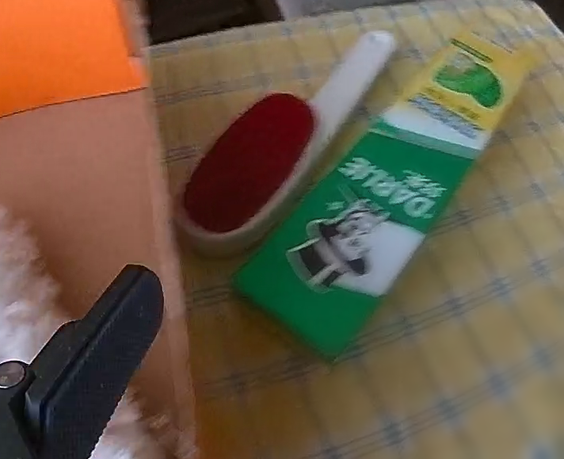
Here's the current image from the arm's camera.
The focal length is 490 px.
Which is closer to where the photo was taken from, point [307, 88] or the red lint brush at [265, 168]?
red lint brush at [265, 168]
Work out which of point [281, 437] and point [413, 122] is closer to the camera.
point [281, 437]
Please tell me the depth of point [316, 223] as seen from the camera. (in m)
0.219
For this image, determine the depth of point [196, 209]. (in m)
0.243
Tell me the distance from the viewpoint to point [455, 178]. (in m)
0.230
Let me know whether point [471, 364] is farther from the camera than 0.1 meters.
Yes
